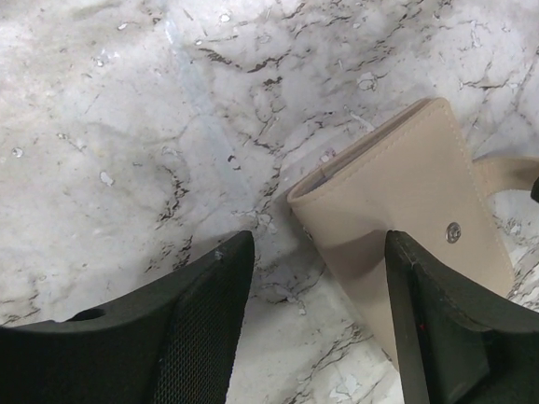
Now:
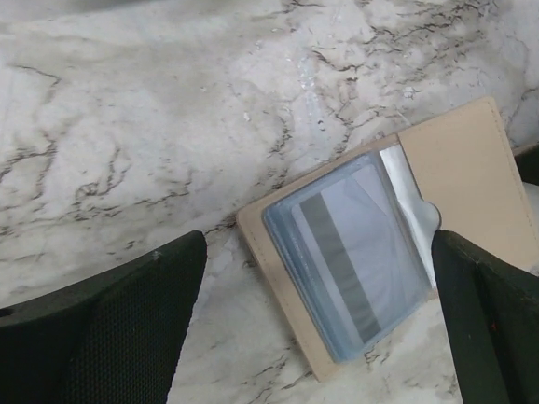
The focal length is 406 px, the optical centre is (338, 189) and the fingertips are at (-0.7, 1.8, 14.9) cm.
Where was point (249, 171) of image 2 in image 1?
[131, 255]
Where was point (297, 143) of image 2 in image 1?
[199, 197]
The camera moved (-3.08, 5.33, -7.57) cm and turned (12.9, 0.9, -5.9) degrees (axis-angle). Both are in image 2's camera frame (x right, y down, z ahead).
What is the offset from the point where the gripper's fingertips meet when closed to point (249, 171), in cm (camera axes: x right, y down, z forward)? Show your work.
In image 1: (131, 255)
Lens distortion: small
With the camera's turn undone = (131, 255) rotated by (-12.9, -0.9, 5.9) degrees = (99, 331)
Shift in y = 331 - 171 = 160 px
Pixels from centre = 331 - 189 = 142 px
Depth = (focal length · move down - pixels from centre · move ahead) / shift = (406 · 5.33 - 142 · (-7.57)) / 160 = (2163.98 - (-1074.94)) / 160 = 3238.92 / 160 = 20.2 cm
Right of the camera = (x - centre x) · depth / focal length = (249 - 338) · 20.2 / 406 = -4.4 cm
Down from the camera = (y - centre y) · depth / focal length = (171 - 189) · 20.2 / 406 = -0.9 cm
From the fingertips = (right, down, depth) - fingertips = (-4.4, -0.9, 20.2) - (-0.7, 1.8, 14.9) = (-3.7, -2.7, 5.3) cm
Would the fingertips close on that exact spot? no
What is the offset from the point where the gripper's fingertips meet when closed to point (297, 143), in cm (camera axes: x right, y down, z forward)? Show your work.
In image 1: (199, 197)
Lens distortion: small
With the camera's turn undone = (199, 197) rotated by (-12.9, -0.9, 5.9) degrees = (183, 275)
Shift in y = 275 - 143 = 132 px
Pixels from centre = 275 - 189 = 86 px
Depth = (focal length · move down - pixels from centre · move ahead) / shift = (406 · 5.33 - 86 · (-7.57)) / 132 = (2163.98 - (-651.02)) / 132 = 2815 / 132 = 21.3 cm
Right of the camera = (x - centre x) · depth / focal length = (297 - 338) · 21.3 / 406 = -2.2 cm
Down from the camera = (y - centre y) · depth / focal length = (143 - 189) · 21.3 / 406 = -2.4 cm
From the fingertips = (right, down, depth) - fingertips = (-2.2, -2.4, 21.3) - (-0.7, 1.8, 14.9) = (-1.5, -4.2, 6.4) cm
Would the fingertips close on that exact spot? no
